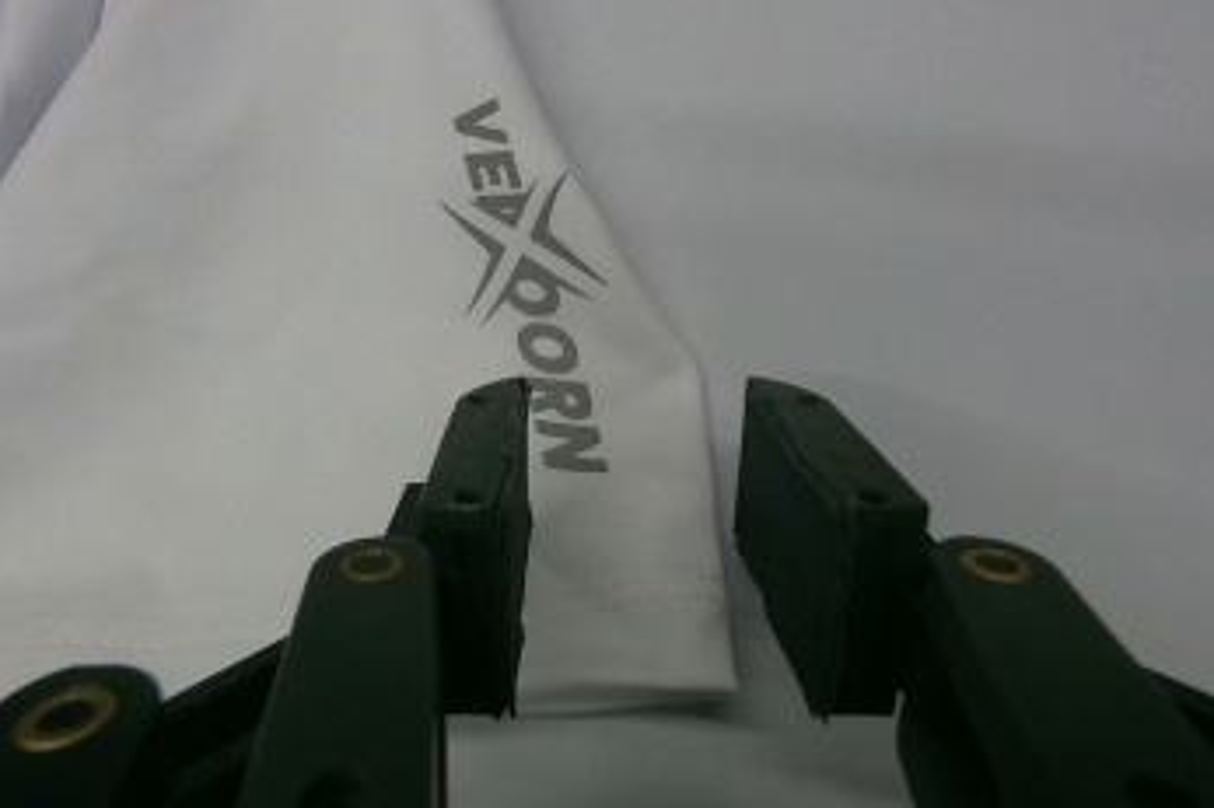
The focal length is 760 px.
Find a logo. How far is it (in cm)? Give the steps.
Location: (537, 278)
Edge pixels: (467, 313), (592, 270)
Span in the image = √((592 - 467)² + (313 - 270)²) = 132 px
True span ≈ 2.6 cm
Depth = focal length × true span / span in the image = 760 × 2.6 / 132 = 15.0 cm
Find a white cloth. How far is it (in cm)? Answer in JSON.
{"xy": [285, 246], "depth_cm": 15.8}
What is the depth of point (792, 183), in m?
0.138
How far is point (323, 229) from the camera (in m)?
0.158
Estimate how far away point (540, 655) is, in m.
0.101
